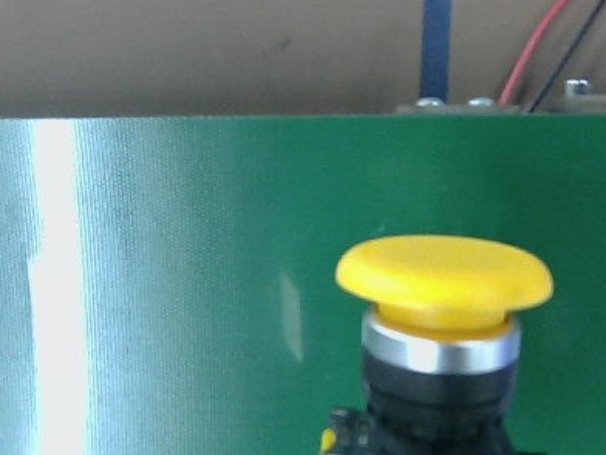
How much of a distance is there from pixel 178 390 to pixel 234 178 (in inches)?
2.54

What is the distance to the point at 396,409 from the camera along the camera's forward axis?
5.39 inches

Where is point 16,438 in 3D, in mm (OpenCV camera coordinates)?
(-85, 63, 222)

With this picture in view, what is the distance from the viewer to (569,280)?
0.646 feet

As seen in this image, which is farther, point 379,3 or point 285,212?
point 379,3

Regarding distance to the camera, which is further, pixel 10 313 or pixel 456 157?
pixel 10 313

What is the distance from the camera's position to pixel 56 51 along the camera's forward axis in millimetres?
282

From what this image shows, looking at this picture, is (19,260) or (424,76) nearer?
(19,260)

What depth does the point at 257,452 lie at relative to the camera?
0.698 ft

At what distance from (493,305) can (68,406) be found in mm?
141

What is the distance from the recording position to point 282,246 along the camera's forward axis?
0.207 meters

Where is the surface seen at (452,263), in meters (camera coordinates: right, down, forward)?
(0.030, 0.007, 0.141)

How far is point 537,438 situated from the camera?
203mm

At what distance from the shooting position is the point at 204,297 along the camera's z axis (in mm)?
211

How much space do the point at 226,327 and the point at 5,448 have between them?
7.6cm

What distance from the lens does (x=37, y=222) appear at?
21.5 centimetres

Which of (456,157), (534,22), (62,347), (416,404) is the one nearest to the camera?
(416,404)

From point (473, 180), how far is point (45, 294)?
0.128m

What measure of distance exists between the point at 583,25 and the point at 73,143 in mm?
179

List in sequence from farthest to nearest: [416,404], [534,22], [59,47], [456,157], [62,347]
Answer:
[59,47] → [534,22] → [62,347] → [456,157] → [416,404]

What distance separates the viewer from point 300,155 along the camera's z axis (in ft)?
0.665

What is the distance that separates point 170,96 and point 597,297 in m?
0.170

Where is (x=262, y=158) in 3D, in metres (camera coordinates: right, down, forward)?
(-0.011, -0.019, 0.204)
